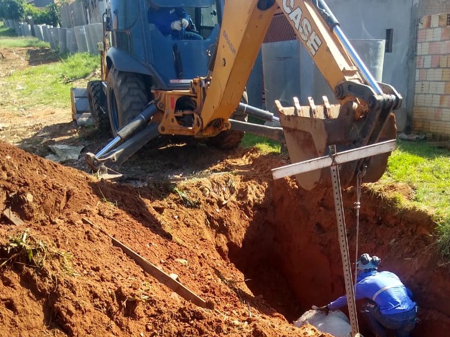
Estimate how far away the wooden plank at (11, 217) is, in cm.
397.3
